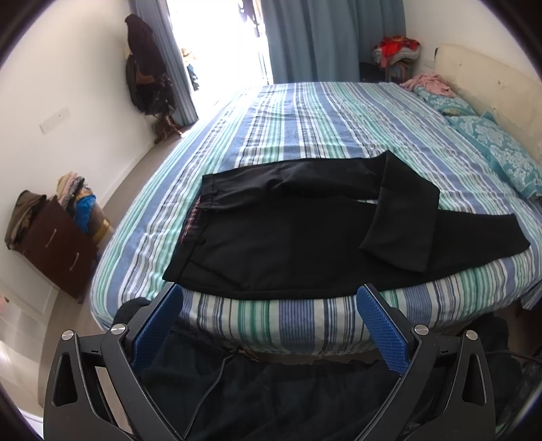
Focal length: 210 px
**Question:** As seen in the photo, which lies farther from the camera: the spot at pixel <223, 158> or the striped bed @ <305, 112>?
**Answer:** the striped bed @ <305, 112>

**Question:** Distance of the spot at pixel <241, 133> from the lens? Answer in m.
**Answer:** about 0.791 metres

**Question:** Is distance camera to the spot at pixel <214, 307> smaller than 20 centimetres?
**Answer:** no

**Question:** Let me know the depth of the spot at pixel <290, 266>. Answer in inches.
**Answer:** about 13.3 inches

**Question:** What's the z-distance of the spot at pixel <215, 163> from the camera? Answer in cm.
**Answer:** about 65.0 centimetres

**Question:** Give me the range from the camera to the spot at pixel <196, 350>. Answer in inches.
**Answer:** about 10.0 inches

